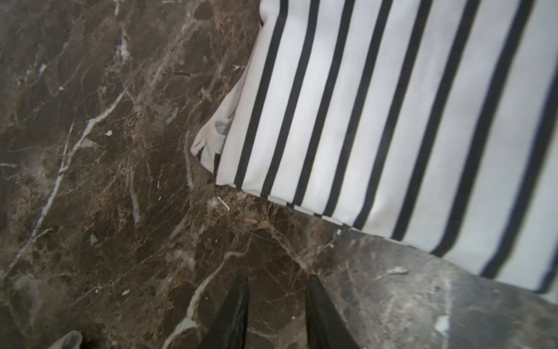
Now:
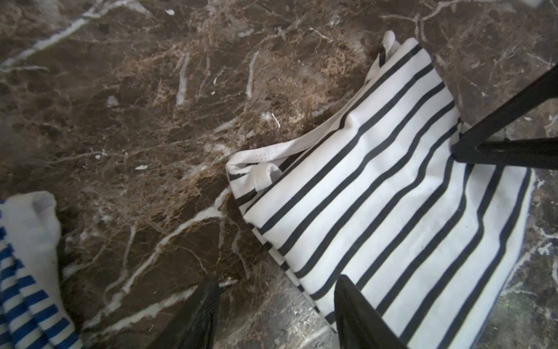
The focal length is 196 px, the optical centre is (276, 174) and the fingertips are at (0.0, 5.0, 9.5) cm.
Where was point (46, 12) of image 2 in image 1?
[40, 182]
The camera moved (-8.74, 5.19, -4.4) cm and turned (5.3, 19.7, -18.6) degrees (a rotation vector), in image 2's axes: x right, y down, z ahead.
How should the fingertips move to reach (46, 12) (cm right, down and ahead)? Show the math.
Same point in image 1: (40, 182)
Lens distortion: small
Corrected for the turn = (40, 182) rotated by (-5.3, -19.7, 18.6) degrees = (-232, 60)
Disparity in x = -232 - 46 = -278 px
Pixels from centre = -232 - 276 = -508 px
Depth = (focal length × move right - pixels from centre × move ahead) / disparity = (196 × (-8.74) - (-508) × (-4.4)) / (-278) = (-1713.04 - 2235.2) / (-278) = -3948.24 / (-278) = 14.2 cm
Right of the camera ≈ -16.7 cm
Down from the camera ≈ -11.0 cm
From the fingertips = (right, down, depth) - fingertips = (-16.7, -11.0, 14.2) - (0.0, 5.0, 9.5) = (-16.7, -16.0, 4.7) cm
Between the fingers? no
